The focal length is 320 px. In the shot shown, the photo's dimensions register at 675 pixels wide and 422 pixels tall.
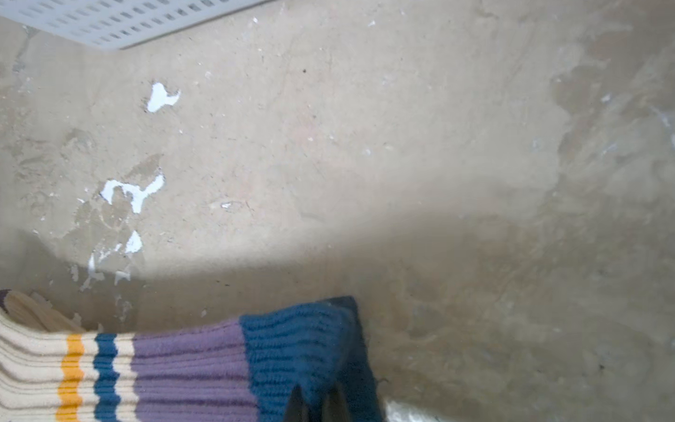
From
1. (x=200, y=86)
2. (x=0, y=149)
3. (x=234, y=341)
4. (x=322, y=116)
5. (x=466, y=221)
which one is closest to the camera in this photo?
(x=234, y=341)

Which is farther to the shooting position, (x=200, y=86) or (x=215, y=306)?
(x=200, y=86)

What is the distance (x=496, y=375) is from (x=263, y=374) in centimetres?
9.0

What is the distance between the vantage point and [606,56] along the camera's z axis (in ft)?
0.450

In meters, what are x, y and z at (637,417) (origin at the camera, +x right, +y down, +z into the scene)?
(0.100, 0.065, 0.114)

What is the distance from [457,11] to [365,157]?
7.7cm

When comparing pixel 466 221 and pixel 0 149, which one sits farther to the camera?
pixel 0 149

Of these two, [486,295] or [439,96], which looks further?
[439,96]

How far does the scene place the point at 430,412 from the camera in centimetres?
13.2

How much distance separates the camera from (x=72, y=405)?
0.434 ft

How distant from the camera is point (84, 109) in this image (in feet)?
0.804

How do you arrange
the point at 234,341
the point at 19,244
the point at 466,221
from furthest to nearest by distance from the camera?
the point at 19,244
the point at 466,221
the point at 234,341

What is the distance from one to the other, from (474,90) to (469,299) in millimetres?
86

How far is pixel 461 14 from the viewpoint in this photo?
0.159 m

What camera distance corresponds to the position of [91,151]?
23.3cm

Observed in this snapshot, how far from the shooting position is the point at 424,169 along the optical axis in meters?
0.151

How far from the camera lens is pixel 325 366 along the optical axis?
0.301 ft

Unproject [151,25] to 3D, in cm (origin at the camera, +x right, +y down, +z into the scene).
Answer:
(-12.4, -11.5, 20.3)

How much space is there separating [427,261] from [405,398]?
0.055 meters

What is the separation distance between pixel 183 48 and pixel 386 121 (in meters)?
0.158

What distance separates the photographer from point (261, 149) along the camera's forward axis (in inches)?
7.15

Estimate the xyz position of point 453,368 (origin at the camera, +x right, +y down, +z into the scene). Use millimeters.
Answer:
(47, 60, 133)

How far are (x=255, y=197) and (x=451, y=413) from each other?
13.3 cm
